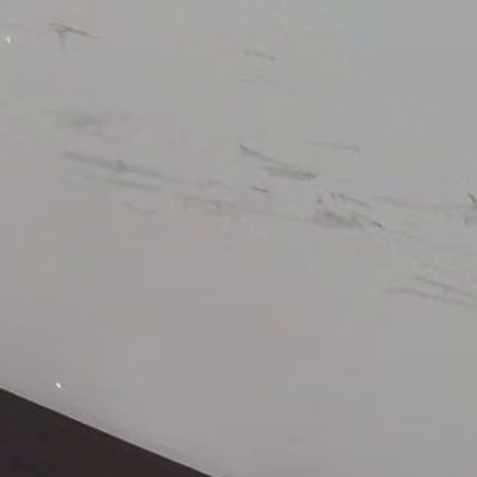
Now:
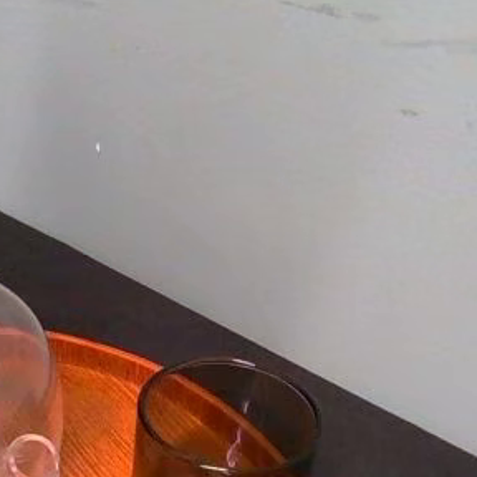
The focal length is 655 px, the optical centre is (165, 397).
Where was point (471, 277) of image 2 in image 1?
[21, 274]
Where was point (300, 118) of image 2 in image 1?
out of view
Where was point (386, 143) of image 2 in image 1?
out of view
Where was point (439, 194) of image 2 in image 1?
out of view
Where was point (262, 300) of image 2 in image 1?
out of view
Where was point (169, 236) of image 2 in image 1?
out of view
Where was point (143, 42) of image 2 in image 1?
out of view
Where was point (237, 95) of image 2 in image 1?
out of view
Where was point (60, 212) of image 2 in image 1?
out of view
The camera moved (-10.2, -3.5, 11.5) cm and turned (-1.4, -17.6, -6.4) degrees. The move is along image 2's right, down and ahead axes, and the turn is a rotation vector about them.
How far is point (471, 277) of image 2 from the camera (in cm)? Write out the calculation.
Match in image 1: (21, 274)
Lens distortion: small
Corrected for the turn = (21, 274) rotated by (1.4, 17.6, 6.4) degrees = (239, 255)
Disparity in x = 239 - 471 = -232 px
Pixels from centre = 239 - 165 = 74 px
Depth = (focal length · move right - pixels from centre · move ahead) / disparity = (655 · (-10.2) - 74 · 11.5) / (-232) = (-6681 - 851) / (-232) = -7532 / (-232) = 32.5 cm
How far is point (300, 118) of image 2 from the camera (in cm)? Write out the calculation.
Match in image 1: out of view, so can't triangulate
Estimated depth ≈ 34.7 cm
